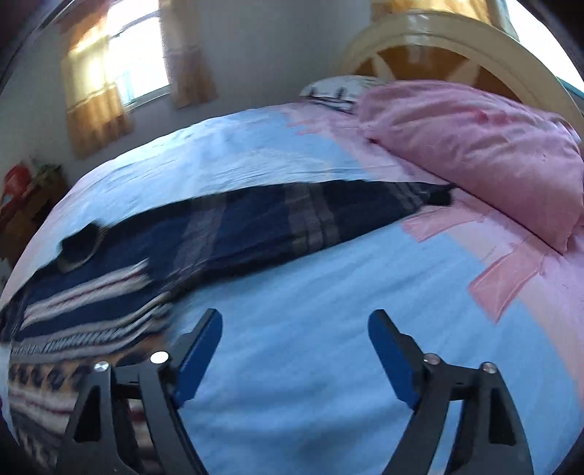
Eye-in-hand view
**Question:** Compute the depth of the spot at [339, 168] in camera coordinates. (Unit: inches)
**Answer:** 16.0

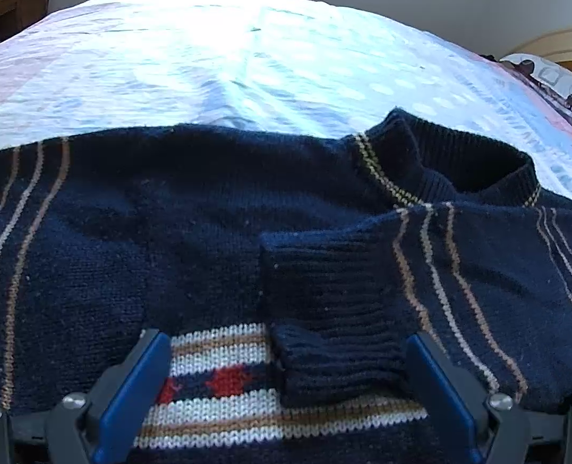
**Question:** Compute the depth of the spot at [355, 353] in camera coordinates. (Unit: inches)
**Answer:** 4.2

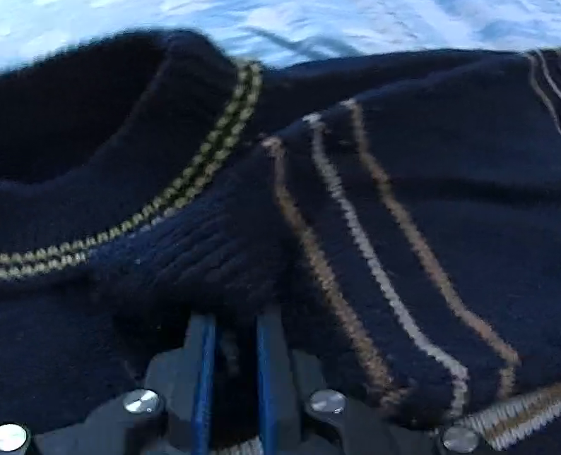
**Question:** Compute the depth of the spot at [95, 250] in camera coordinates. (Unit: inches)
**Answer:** 5.1

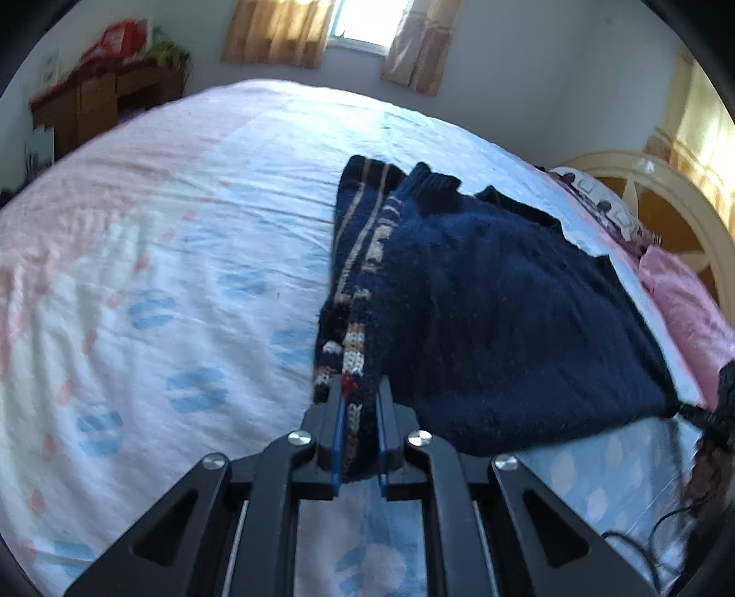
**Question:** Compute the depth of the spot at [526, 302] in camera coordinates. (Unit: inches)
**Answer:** 7.0

